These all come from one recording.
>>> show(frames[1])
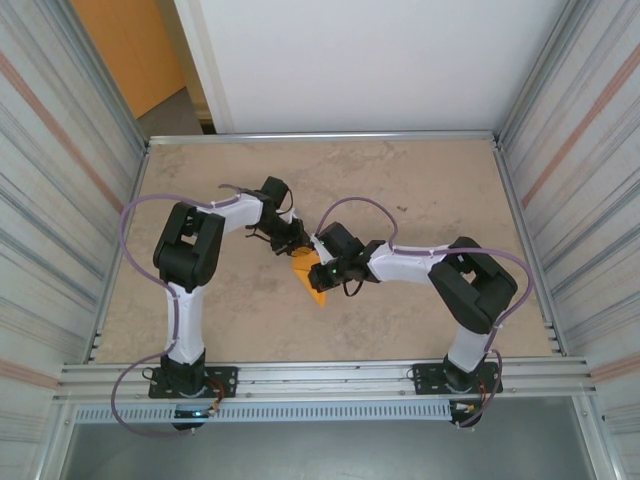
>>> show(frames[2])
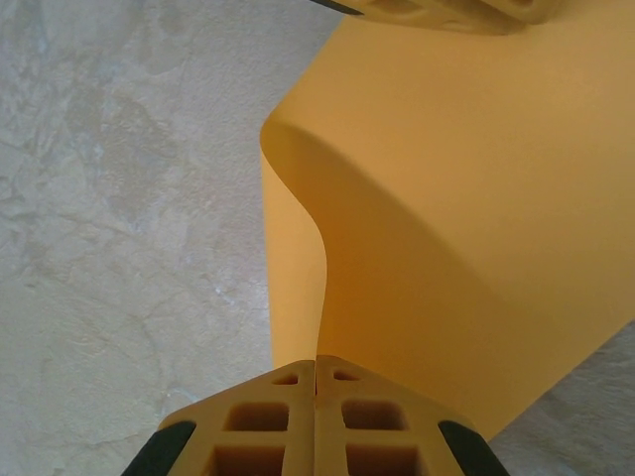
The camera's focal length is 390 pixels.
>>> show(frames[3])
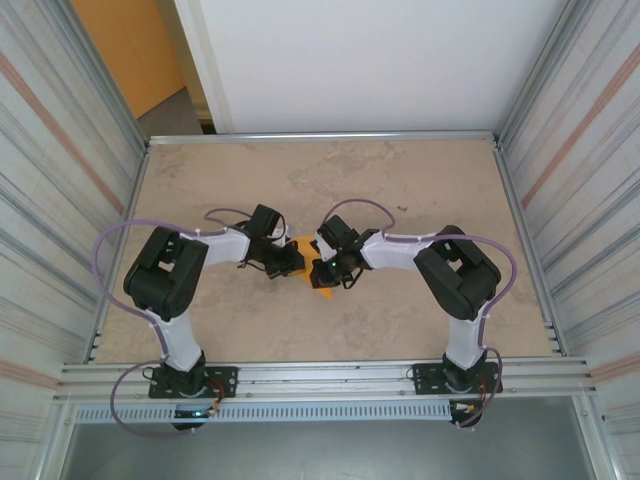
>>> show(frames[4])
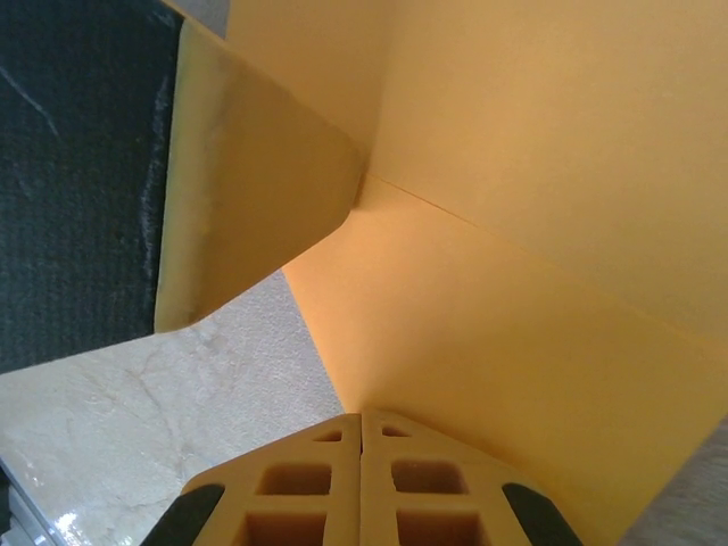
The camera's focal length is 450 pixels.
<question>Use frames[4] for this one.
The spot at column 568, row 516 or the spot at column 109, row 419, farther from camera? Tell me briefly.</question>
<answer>The spot at column 109, row 419, I'd say.</answer>
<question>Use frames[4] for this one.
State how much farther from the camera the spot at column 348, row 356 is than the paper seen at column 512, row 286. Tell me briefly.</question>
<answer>The spot at column 348, row 356 is 2.2 cm farther back.</answer>
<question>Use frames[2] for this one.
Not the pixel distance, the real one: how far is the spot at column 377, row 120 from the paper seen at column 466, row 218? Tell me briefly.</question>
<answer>It comes to 3.0 cm.</answer>
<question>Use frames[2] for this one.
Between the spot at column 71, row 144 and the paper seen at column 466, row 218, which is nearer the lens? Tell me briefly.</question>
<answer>The paper seen at column 466, row 218 is closest.</answer>
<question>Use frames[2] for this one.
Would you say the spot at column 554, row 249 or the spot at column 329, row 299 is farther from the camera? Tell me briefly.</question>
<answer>It would be the spot at column 329, row 299.</answer>
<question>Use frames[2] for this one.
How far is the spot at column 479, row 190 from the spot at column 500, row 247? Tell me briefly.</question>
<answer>About 1.2 cm.</answer>
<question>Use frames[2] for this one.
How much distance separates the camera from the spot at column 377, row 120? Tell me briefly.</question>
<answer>Its depth is about 9.0 cm.</answer>
